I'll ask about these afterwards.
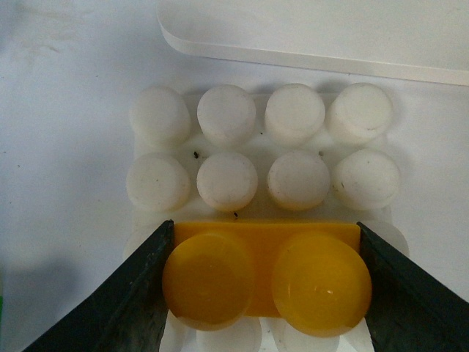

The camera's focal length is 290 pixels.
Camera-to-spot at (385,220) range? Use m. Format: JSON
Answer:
{"value_m": 0.131}
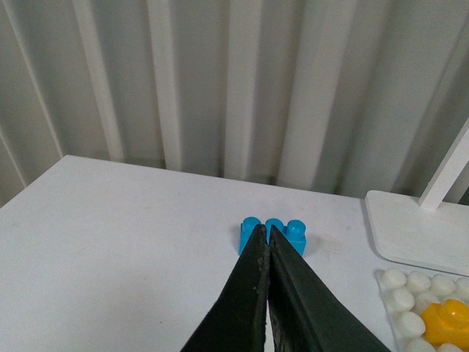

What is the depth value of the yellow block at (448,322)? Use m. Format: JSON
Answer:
{"value_m": 0.320}
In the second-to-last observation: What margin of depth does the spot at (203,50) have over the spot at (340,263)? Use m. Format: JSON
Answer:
{"value_m": 0.082}
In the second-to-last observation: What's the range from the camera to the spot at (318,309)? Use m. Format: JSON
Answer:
{"value_m": 0.071}
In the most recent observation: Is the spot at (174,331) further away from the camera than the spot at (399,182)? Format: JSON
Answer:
{"value": false}
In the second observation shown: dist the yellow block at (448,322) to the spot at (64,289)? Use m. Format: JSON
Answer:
{"value_m": 0.477}
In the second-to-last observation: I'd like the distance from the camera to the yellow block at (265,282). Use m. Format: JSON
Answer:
{"value_m": 0.086}
